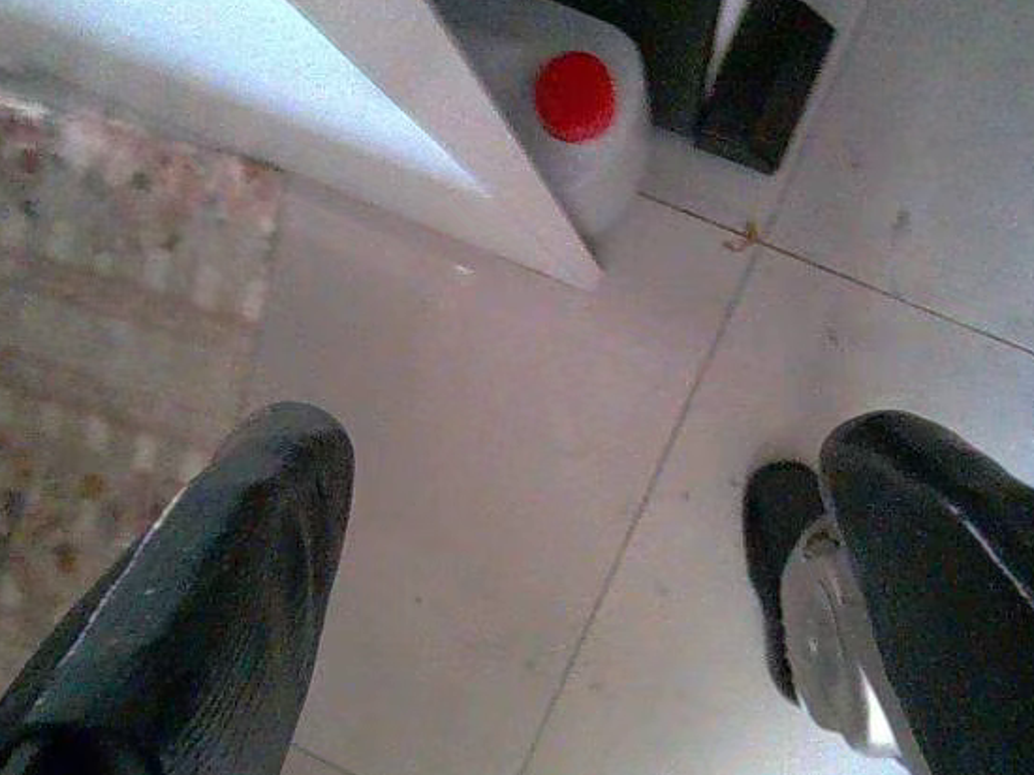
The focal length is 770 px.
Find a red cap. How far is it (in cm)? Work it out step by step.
Pixel: (576, 91)
Edge pixels: (560, 54), (588, 138)
Size in pixels = √((588 - 560)² + (138 - 54)²) = 89 px
Real size ≈ 4.3 cm
Depth = focal length · real size / size in pixels = 770 · 4.3 / 89 = 37.2 cm
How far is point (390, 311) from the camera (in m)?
0.668
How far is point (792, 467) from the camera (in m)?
0.616
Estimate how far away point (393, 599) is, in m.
0.687
